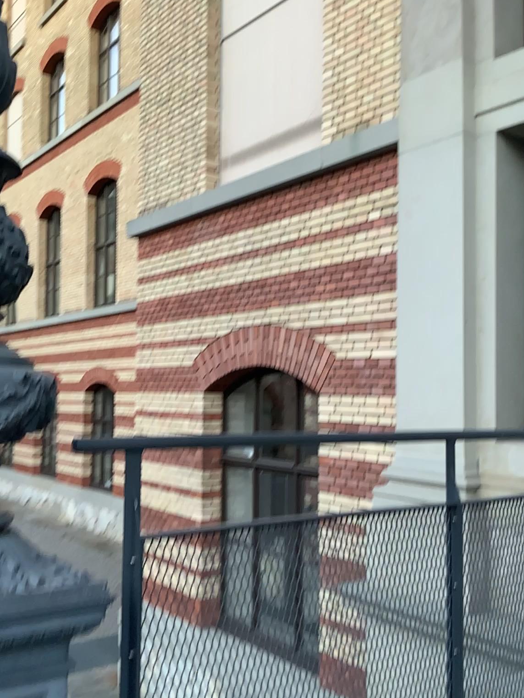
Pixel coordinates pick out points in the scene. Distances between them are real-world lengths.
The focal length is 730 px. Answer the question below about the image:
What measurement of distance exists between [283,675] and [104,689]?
1.49 feet

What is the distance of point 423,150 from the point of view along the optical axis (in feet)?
16.0

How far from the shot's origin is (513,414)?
478cm

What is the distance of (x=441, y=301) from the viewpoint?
475 cm

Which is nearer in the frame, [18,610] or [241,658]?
[18,610]

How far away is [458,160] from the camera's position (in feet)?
15.7

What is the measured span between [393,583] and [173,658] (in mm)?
718

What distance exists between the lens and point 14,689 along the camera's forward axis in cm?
121

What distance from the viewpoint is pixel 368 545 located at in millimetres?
1993

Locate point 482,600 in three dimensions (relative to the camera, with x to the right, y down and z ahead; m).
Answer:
(0.70, 0.80, 2.34)

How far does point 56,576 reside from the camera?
1.27m

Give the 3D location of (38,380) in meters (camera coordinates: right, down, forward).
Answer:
(-0.42, 0.06, 1.36)

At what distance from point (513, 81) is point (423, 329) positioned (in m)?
1.63

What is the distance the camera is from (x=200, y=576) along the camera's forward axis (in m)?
1.65

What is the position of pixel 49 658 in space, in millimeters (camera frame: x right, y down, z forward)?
(-368, 537, 1247)

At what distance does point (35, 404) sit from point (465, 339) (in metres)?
3.74

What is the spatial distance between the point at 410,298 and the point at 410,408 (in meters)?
0.73

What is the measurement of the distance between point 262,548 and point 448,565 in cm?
70

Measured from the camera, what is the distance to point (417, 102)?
4942 mm
